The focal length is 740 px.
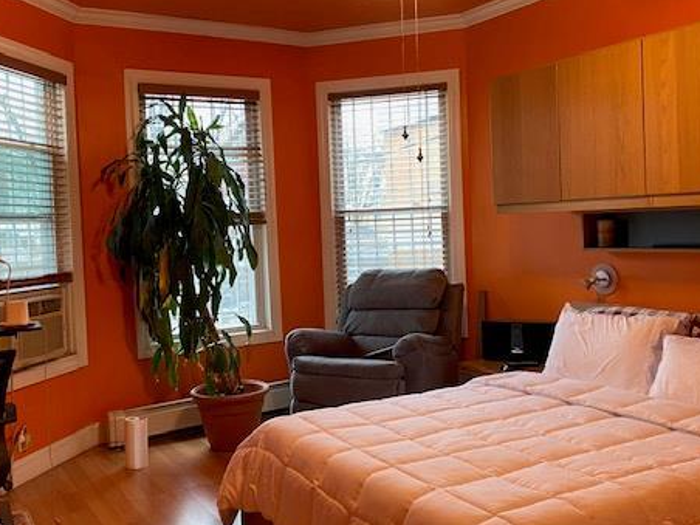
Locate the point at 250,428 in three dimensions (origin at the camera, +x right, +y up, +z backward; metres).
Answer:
(-0.63, -1.04, -4.63)

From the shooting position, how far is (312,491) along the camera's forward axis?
105 inches

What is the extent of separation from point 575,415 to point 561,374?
0.69 m

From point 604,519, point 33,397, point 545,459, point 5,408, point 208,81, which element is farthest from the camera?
point 208,81

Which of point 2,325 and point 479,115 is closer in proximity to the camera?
point 2,325

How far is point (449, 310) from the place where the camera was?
4.84 metres

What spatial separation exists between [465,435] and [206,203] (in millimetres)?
2341

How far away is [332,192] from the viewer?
5.41 meters

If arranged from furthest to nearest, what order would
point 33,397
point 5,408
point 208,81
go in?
point 208,81 > point 33,397 > point 5,408

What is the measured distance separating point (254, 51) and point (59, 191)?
1.72 meters

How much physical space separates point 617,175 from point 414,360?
156 cm

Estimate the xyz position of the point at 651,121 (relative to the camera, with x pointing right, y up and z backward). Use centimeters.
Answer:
(143, 67, -356)

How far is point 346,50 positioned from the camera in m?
5.33

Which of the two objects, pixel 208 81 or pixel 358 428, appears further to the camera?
pixel 208 81

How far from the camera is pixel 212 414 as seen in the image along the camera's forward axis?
452cm

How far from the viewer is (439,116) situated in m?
5.19

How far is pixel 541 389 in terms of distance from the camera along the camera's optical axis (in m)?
3.45

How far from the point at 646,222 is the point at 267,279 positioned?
8.43ft

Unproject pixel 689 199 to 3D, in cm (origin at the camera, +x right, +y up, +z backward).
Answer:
(156, 29, -344)

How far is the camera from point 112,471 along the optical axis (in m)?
4.22

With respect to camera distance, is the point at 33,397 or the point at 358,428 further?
the point at 33,397

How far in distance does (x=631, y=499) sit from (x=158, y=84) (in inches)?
152

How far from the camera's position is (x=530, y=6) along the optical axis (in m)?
4.64
